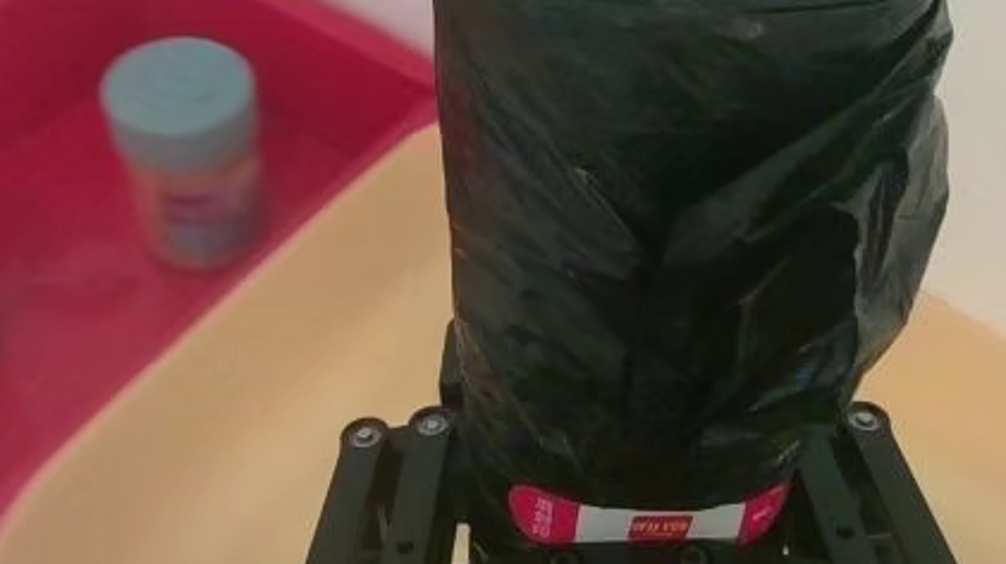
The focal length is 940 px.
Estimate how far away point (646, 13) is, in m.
0.075
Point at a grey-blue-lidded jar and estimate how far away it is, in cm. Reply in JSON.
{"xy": [180, 94], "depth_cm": 31.8}
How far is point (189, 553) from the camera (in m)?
0.290
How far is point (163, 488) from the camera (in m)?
0.277
